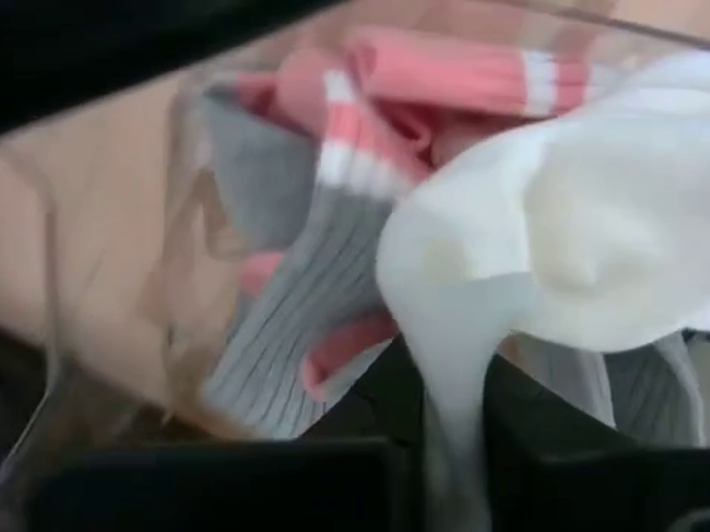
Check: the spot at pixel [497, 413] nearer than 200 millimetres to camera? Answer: Yes.
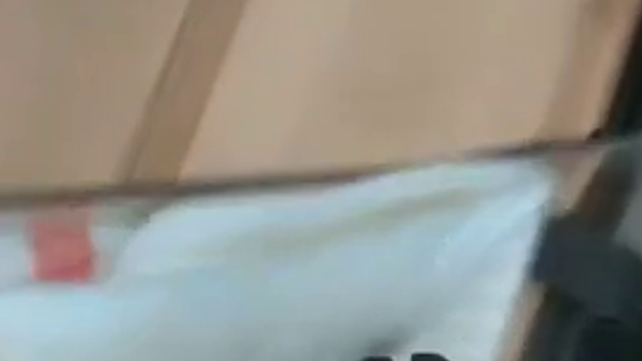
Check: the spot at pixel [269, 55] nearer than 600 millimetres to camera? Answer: Yes.
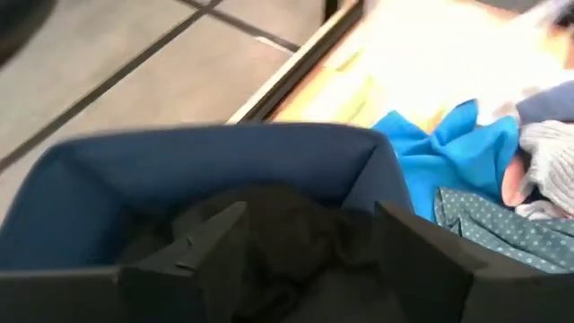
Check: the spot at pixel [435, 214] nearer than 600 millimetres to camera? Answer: Yes.
